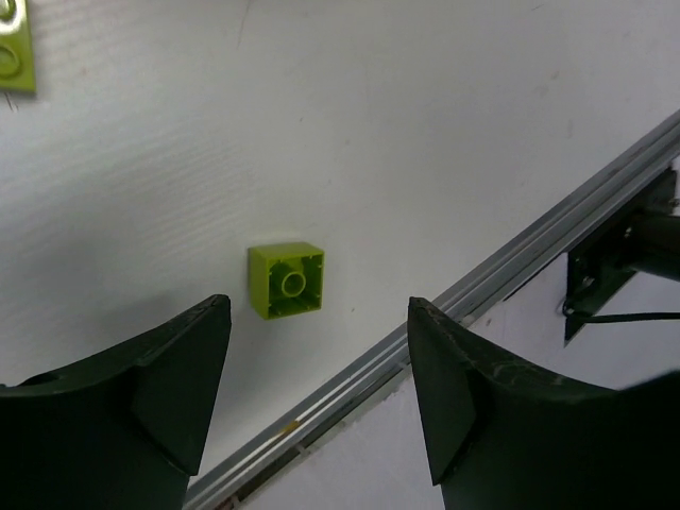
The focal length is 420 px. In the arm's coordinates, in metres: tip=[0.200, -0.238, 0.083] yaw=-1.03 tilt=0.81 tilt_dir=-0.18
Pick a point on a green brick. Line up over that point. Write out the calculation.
Green brick: pixel (284, 271)
Spot straight below the gripper: (239, 256)
Error right in the picture ≈ 0.015 m
Error up in the picture ≈ -0.007 m
Picture right, in the arm's axes = (cos(yaw), sin(yaw)) = (cos(-1.03), sin(-1.03)) = (0.515, -0.857)
Picture up, in the arm's axes = (-sin(yaw), cos(yaw)) = (0.857, 0.515)
Move = error right × picture right + error up × picture up = 0.015 × (0.515, -0.857) + (-0.007) × (0.857, 0.515) = (0.002, -0.016) m
Target = tip + move = (0.200, -0.238) + (0.002, -0.016) = (0.202, -0.254) m
Distance to move = √(0.002² + (-0.016)²) = 0.016 m
Already lined up (within 0.02 m)? 0.016 < 0.02, so yes
